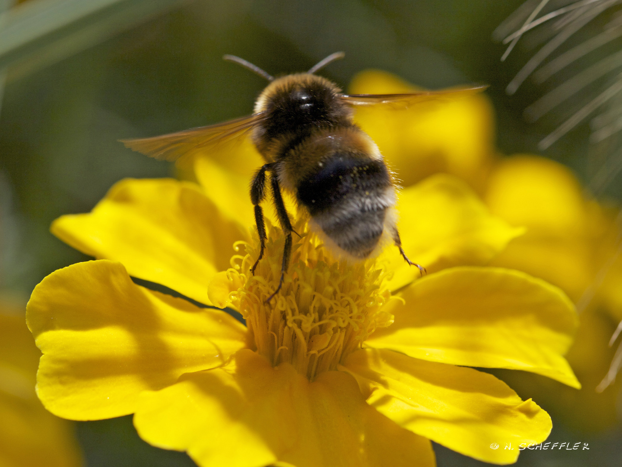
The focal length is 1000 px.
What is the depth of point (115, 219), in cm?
8.0
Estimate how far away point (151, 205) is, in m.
0.082
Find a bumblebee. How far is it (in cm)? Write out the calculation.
Location: (311, 159)
Opposite edges: (127, 139), (423, 269)
Span in the image = √((423 − 127)² + (269 − 139)²) = 323 px
Real span ≈ 2.4 cm
Depth = focal length × real span / span in the image = 1000 × 2.4 / 323 = 7.4 cm
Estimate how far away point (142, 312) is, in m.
0.073
